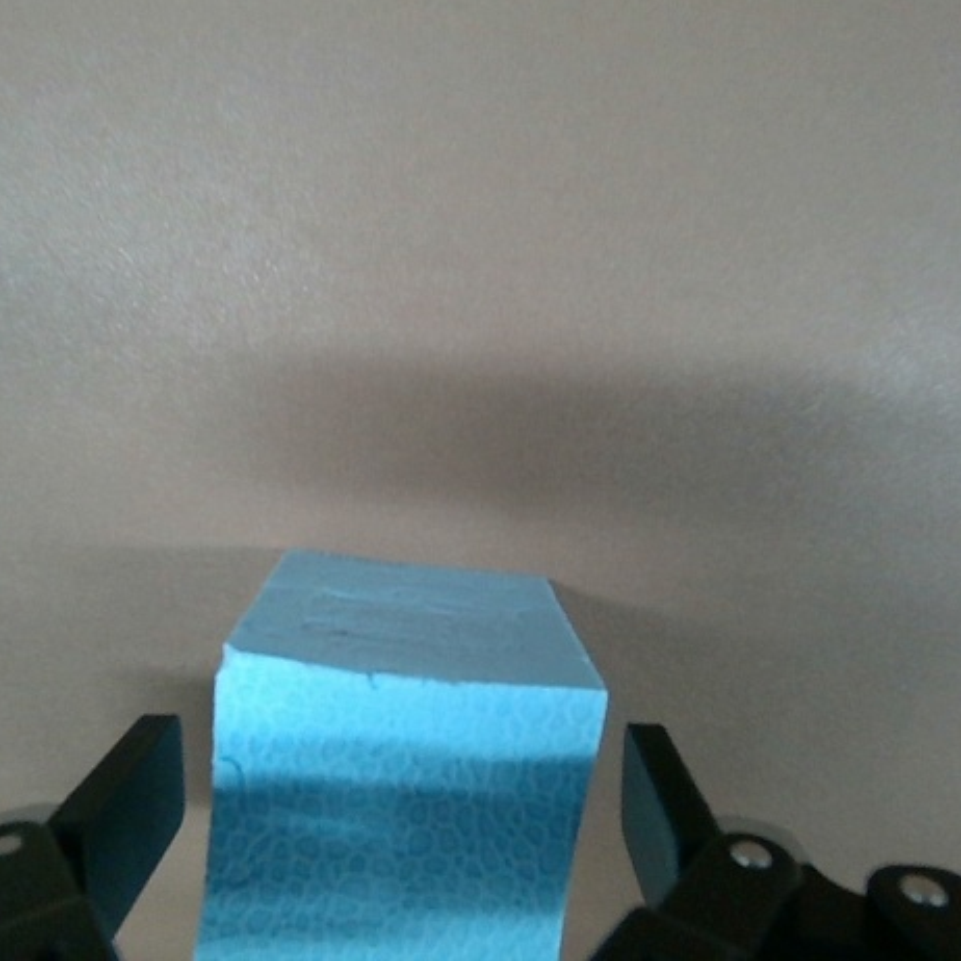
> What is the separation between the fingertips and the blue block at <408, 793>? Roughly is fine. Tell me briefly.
About 2in straight-line.
